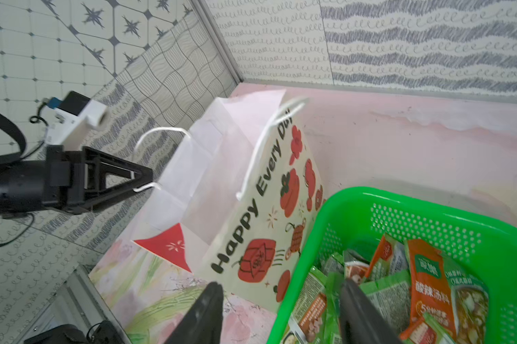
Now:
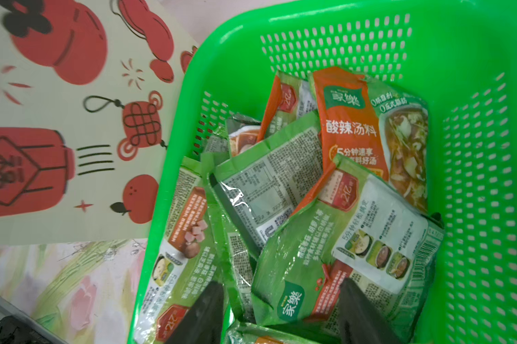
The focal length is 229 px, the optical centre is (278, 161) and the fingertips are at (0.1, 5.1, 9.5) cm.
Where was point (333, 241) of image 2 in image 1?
out of view
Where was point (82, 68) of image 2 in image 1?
[290, 208]
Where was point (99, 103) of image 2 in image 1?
[289, 226]
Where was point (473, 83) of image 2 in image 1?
out of view
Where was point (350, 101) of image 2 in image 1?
[431, 270]
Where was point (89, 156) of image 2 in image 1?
[277, 255]
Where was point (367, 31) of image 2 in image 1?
[449, 229]
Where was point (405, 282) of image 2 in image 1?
out of view
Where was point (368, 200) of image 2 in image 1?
out of view
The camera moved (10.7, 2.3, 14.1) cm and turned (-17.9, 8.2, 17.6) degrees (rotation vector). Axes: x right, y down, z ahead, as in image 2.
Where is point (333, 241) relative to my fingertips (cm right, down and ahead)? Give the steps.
In image 1: out of view, so can't triangulate
Estimated depth ≈ 15.9 cm
Right of the camera ≈ 3.8 cm
Down from the camera ≈ 5.2 cm
From the fingertips = (right, down, depth) - fingertips = (3.8, 5.2, 15.9) - (0.1, 5.1, 9.5) = (3.7, 0.1, 6.4) cm
Between the fingers? no
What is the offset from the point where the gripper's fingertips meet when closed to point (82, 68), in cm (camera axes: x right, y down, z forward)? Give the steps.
In image 1: (290, 208)
Lens distortion: small
With the camera's turn undone = (290, 208) rotated by (17.9, -8.2, -17.6) degrees = (260, 136)
Shift in x = 260 - 82 = 178 px
Pixels from centre = 260 - 278 = -18 px
Depth = (focal length · move right - pixels from centre · move ahead) / shift = (229 · 10.7 - (-18) · 14.1) / 178 = (2450.3 - (-253.8)) / 178 = 2704.1 / 178 = 15.2 cm
Right of the camera ≈ -13.0 cm
Down from the camera ≈ -5.7 cm
From the fingertips = (right, down, depth) - fingertips = (-13.0, -5.7, 15.2) - (0.1, 5.1, 9.5) = (-13.1, -10.8, 5.7) cm
Between the fingers? no
